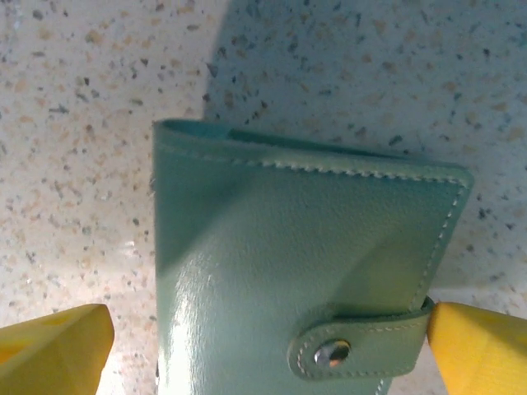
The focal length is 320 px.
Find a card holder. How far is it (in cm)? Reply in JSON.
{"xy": [288, 255], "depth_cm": 7.1}
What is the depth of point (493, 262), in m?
0.10
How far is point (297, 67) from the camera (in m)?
0.08
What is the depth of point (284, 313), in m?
0.08
